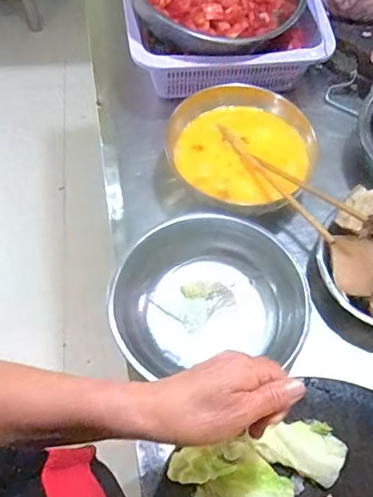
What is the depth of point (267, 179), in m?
0.628
